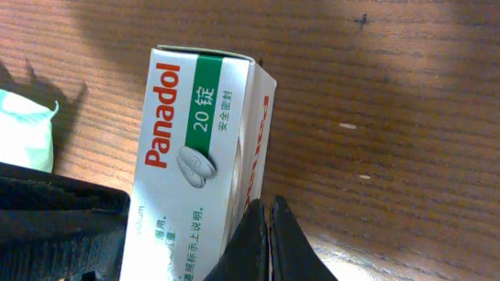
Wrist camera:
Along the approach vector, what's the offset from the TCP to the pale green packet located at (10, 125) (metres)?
around 0.041 metres
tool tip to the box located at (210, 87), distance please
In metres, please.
around 0.053 metres
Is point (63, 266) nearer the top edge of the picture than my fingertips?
no
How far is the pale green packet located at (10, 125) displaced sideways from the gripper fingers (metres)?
left by 0.108 metres
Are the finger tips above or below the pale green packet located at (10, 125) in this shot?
below
